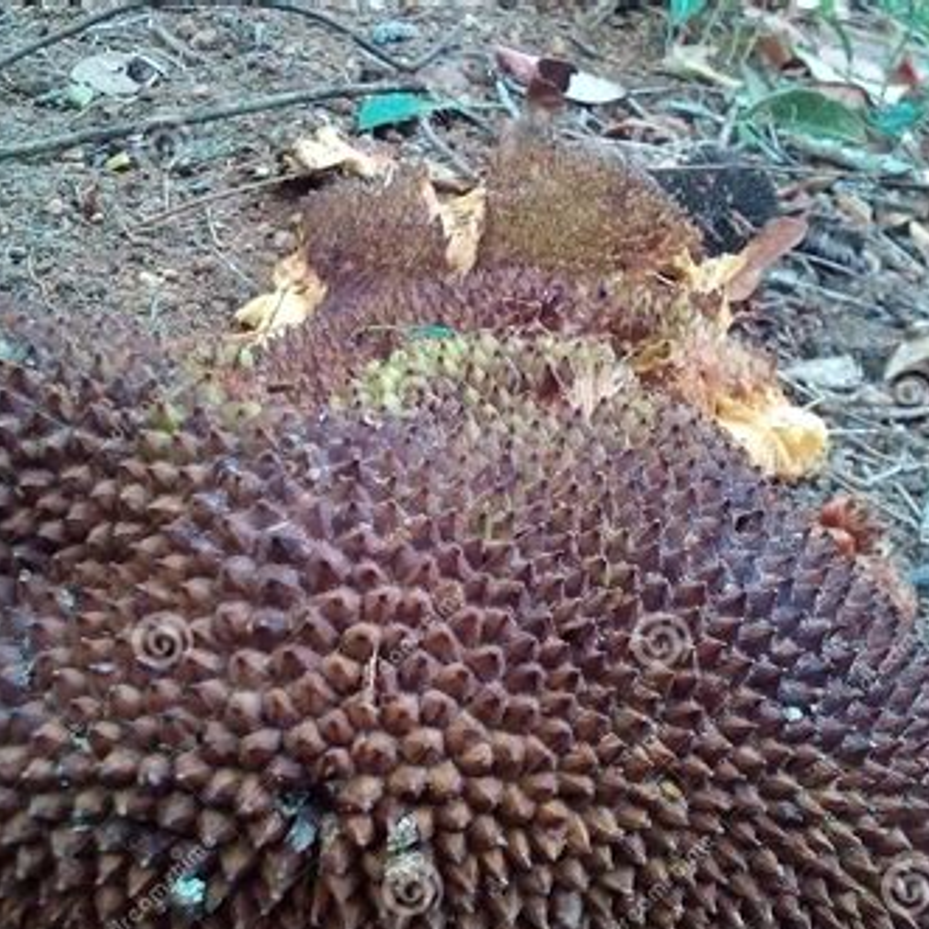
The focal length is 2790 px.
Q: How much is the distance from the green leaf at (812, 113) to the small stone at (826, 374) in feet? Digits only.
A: 0.8
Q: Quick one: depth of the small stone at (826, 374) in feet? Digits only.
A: 4.5
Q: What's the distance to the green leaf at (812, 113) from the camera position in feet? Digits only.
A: 5.0
